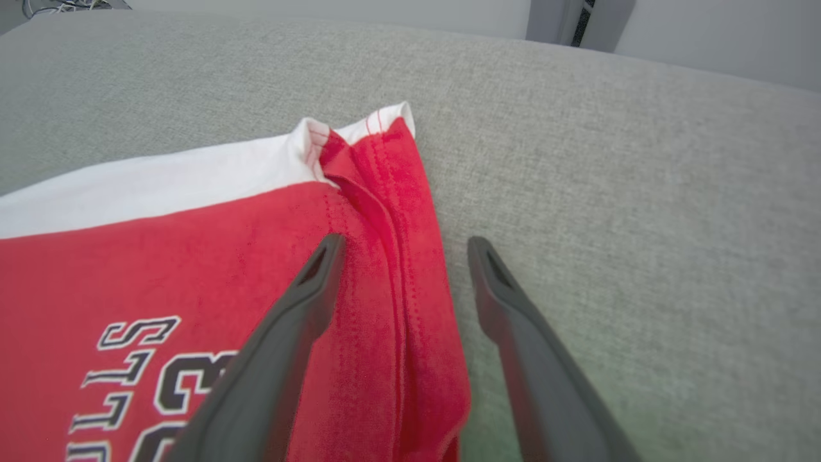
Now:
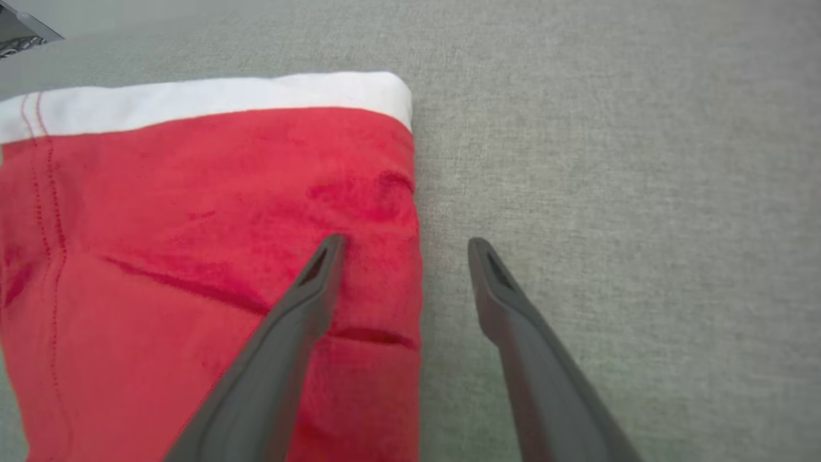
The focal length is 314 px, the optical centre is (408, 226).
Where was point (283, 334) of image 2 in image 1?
on the gripper
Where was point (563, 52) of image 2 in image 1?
[689, 201]
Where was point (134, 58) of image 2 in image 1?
[149, 59]
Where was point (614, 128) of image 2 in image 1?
[754, 346]
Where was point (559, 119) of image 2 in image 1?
[678, 309]
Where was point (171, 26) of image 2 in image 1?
[199, 30]
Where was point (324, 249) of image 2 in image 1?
on the gripper
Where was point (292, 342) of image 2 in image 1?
on the gripper
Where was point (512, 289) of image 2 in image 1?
on the gripper
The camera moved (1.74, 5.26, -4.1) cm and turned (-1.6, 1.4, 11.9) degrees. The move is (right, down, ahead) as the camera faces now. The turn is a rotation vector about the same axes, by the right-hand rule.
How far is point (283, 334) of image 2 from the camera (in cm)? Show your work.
Match in image 1: it moves with the camera, so can't triangulate
Depth ≈ 7.0 cm
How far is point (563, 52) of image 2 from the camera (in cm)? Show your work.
Match in image 1: (689, 201)
Lens distortion: small
Corrected for the turn = (689, 201) rotated by (1.6, -1.4, -11.9) degrees = (665, 137)
Parallax in x = 665 − 563 = 102 px
Pixels from centre = 665 − 408 = 257 px
Depth = (focal length × move right − pixels from centre × move ahead) ÷ parallax = (314 × 1.74 − 257 × (-4.1)) ÷ 102 = (546.36 − (-1053.7)) ÷ 102 = 1600.06 ÷ 102 = 15.7 cm
